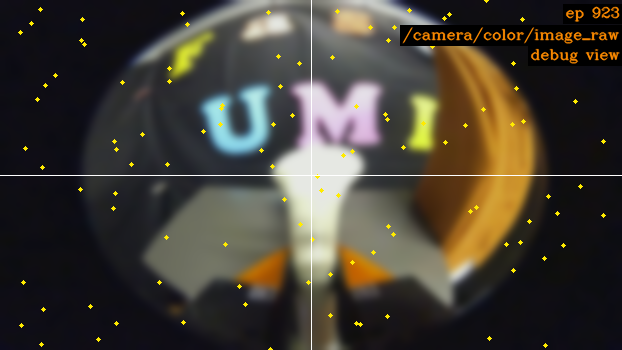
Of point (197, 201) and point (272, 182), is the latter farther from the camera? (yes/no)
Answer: Yes
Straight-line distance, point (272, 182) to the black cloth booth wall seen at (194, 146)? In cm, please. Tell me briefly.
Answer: 47.6 centimetres or so.
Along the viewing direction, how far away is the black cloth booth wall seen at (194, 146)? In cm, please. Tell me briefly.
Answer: Looks like 62.1 centimetres.
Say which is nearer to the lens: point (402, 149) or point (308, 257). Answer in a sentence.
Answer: That's point (308, 257).
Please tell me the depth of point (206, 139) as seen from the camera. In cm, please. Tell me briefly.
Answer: Approximately 61.0 centimetres.
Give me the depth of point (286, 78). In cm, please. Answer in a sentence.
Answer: Its depth is about 49.2 centimetres.
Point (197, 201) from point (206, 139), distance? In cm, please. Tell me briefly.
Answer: Estimated: 46.2 centimetres.
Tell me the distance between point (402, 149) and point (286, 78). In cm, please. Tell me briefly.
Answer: roughly 62.3 centimetres
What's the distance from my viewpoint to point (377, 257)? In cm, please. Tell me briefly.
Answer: Looks like 18.3 centimetres.
